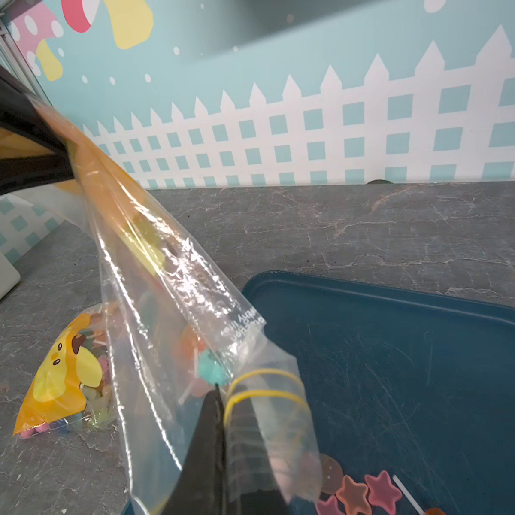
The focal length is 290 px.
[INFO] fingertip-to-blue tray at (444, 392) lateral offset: Right: 17 cm.
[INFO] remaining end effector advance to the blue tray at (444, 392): 9 cm.
